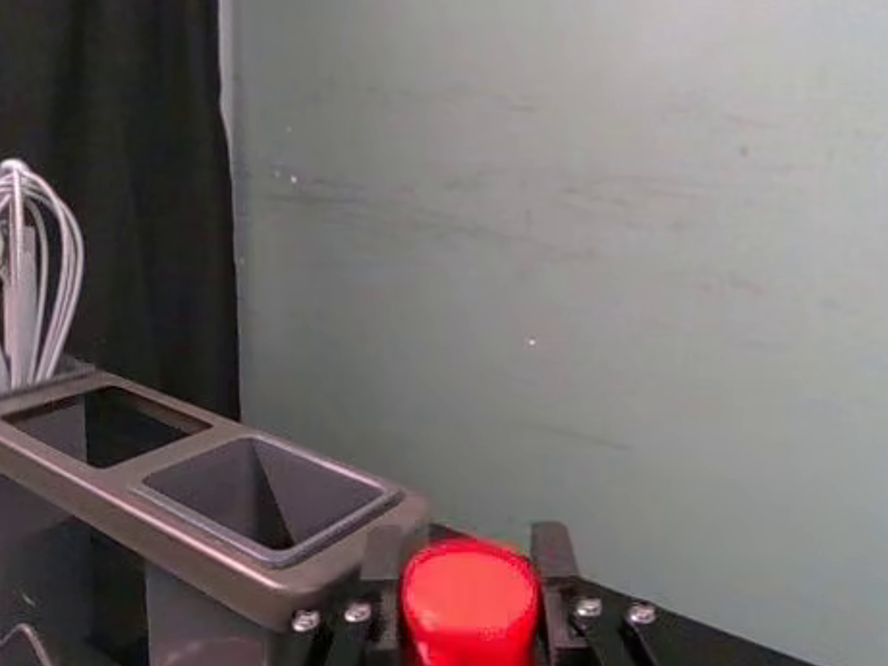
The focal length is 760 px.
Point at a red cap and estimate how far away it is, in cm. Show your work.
Location: (468, 589)
Edges: (406, 622), (535, 622)
Apparent size = 535 - 406 = 129 px
Actual size ≈ 2.3 cm
Distance = focal length * actual size / apparent size = 760 * 2.3 / 129 = 13.6 cm
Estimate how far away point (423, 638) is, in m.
0.131
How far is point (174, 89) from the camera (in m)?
0.881
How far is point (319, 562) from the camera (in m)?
0.187
